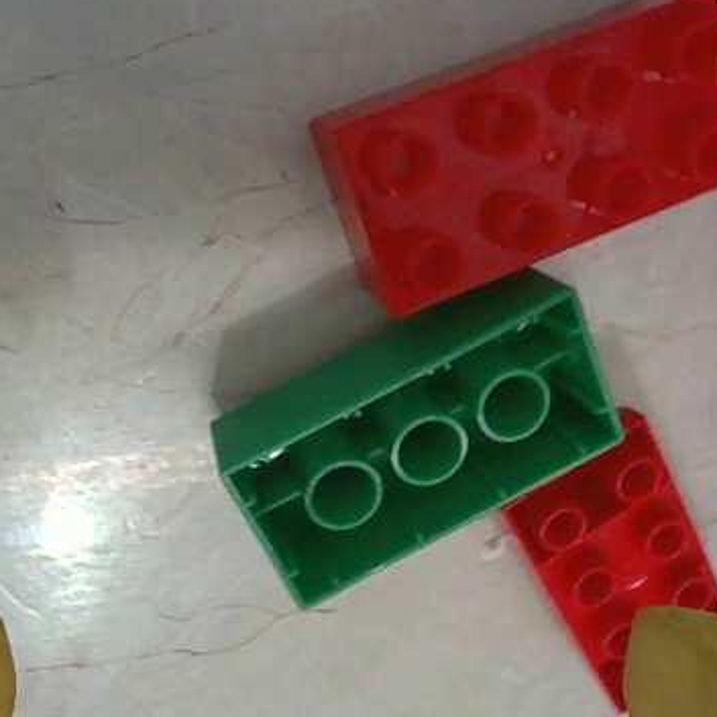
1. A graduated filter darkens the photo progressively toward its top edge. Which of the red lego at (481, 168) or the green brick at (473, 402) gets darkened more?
the red lego
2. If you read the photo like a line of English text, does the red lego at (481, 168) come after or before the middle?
after
